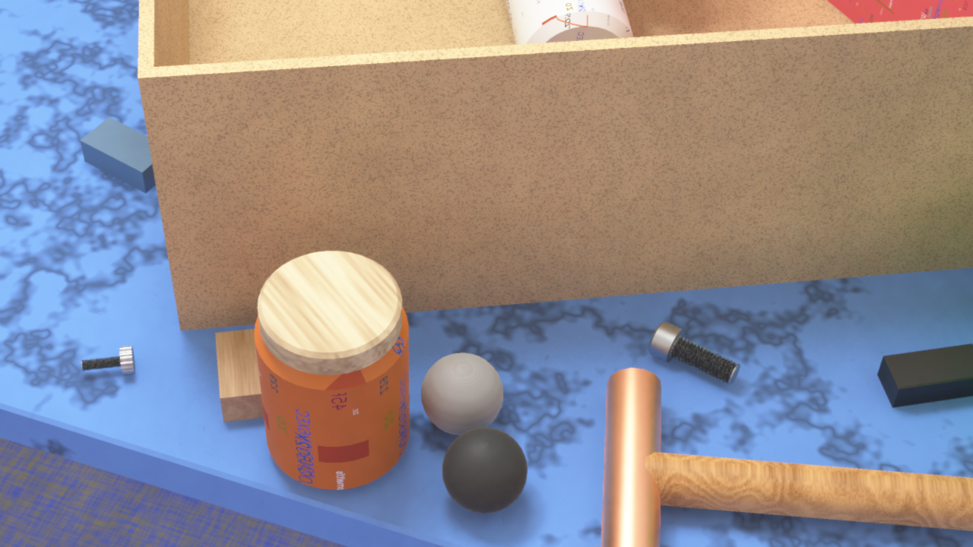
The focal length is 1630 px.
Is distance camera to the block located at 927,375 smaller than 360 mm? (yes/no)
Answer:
No.
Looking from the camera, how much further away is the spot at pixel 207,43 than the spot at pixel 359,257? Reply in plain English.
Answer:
The additional distance from the camera to the spot at pixel 207,43, beyond the spot at pixel 359,257, is 249 mm.
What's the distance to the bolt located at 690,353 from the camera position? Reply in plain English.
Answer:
From the lens, the bolt located at 690,353 is about 818 mm away.
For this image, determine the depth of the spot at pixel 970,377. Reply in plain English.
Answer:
The scene depth at the spot at pixel 970,377 is 808 mm.
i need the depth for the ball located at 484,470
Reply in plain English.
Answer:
The scene depth at the ball located at 484,470 is 737 mm.
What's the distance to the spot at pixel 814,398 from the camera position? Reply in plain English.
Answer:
The z-distance from the camera to the spot at pixel 814,398 is 817 mm.
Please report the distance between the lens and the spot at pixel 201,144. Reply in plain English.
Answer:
The z-distance from the camera to the spot at pixel 201,144 is 743 mm.
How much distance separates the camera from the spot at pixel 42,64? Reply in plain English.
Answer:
From the viewpoint of this photo, the spot at pixel 42,64 is 971 mm away.
